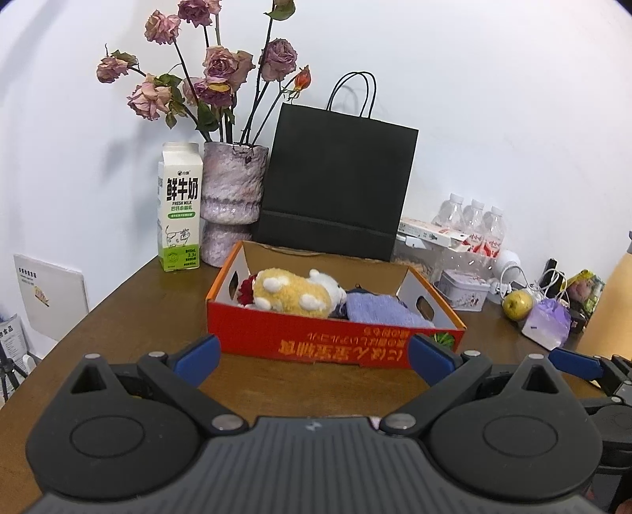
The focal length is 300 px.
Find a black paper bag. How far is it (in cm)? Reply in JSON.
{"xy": [335, 182], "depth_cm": 50.6}
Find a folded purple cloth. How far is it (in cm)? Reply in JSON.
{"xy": [383, 310], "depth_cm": 41.9}
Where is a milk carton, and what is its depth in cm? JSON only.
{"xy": [180, 208], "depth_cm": 47.4}
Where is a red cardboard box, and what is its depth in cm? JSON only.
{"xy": [316, 340], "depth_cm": 33.0}
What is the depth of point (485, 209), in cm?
62.9
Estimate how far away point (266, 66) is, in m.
0.372
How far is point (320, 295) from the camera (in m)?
0.356
